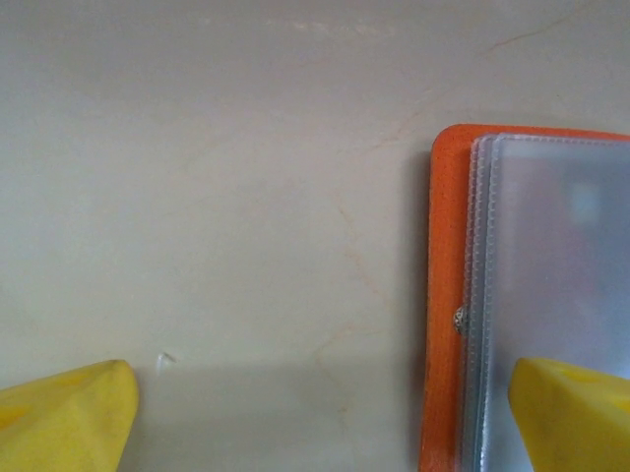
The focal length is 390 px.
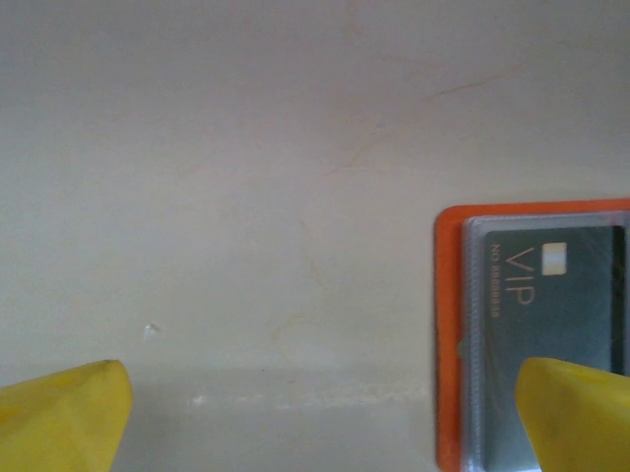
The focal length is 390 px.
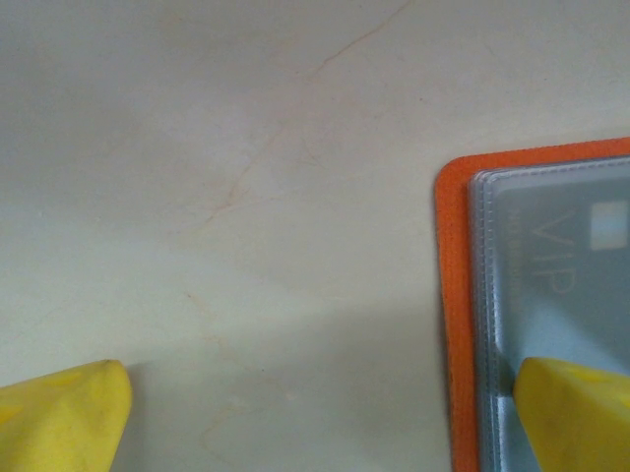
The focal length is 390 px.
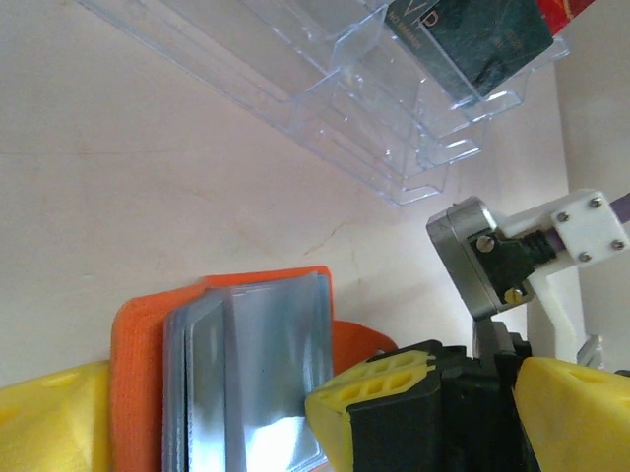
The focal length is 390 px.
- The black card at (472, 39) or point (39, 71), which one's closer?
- point (39, 71)
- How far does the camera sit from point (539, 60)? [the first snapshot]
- 4.3 in
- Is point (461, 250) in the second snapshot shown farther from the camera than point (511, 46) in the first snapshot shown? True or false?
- true
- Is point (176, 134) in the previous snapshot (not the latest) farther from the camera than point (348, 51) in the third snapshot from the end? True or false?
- false
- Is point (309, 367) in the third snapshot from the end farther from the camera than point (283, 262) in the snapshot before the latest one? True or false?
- true
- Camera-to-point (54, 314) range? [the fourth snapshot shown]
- 4.9 in
